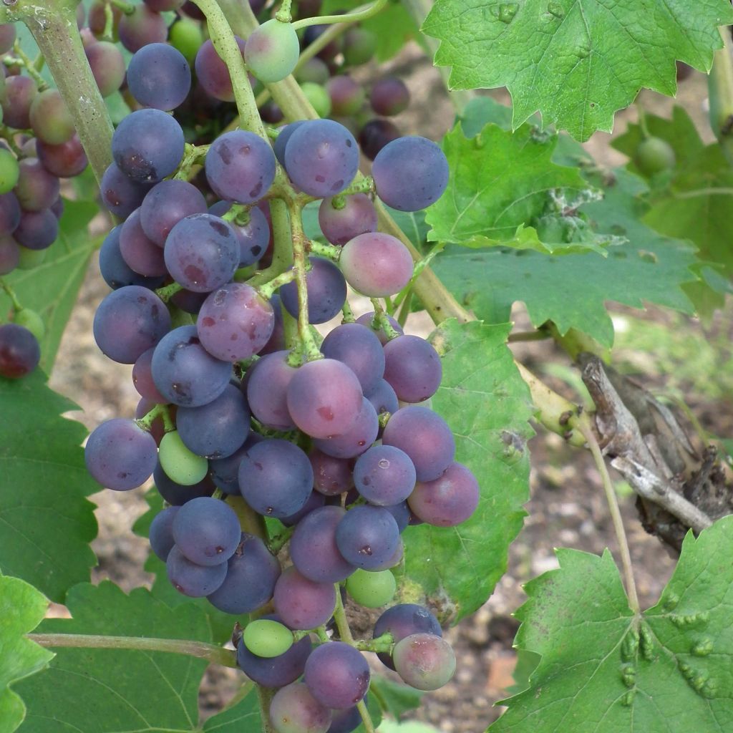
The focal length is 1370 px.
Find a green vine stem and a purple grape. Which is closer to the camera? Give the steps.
Green vine stem: at (141, 646), depth ≈ 32.1 cm
Purple grape: at (275, 478), depth ≈ 27.8 cm
Compare the depths: 27.8 < 32.1
Closer: purple grape
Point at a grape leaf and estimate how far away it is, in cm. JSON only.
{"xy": [492, 461], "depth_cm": 37.3}
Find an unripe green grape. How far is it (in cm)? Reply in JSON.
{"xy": [272, 51], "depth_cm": 28.8}
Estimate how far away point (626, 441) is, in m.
0.396
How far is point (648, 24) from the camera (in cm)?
36.9
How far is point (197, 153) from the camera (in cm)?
29.0
